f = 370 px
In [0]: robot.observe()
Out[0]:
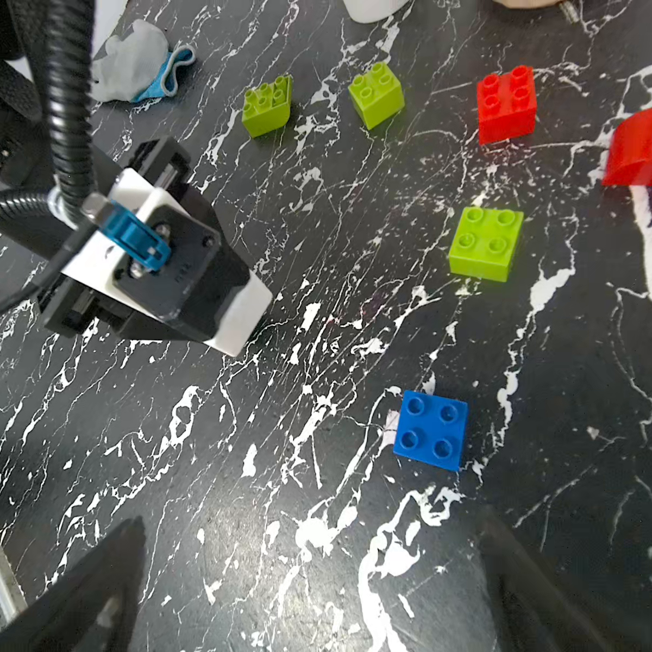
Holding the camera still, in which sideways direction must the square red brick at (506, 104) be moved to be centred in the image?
Left.

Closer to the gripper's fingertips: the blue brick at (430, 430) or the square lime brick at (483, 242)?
The blue brick.

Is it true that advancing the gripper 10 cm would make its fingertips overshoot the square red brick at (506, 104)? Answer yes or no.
No.

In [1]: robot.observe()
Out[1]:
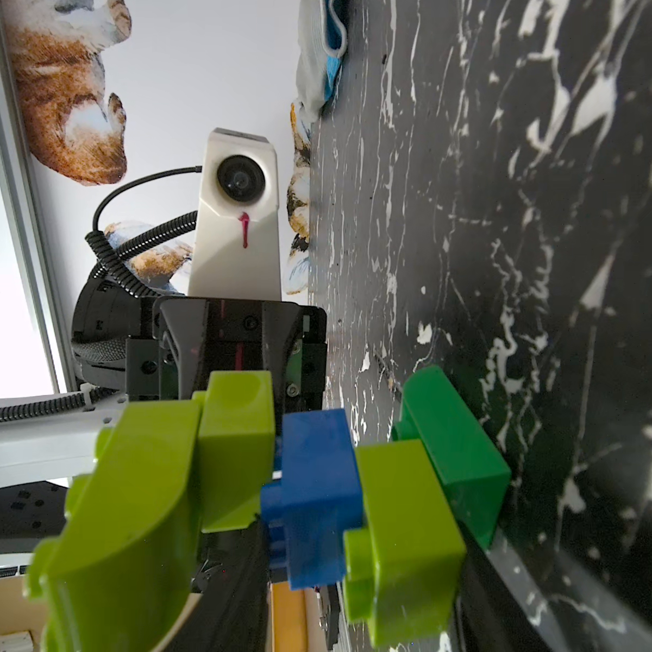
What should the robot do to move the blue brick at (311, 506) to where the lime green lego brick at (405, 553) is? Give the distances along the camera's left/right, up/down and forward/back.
1.9 cm to the right, 0.4 cm down and 0.9 cm back.

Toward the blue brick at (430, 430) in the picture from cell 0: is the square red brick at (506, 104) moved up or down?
Down.

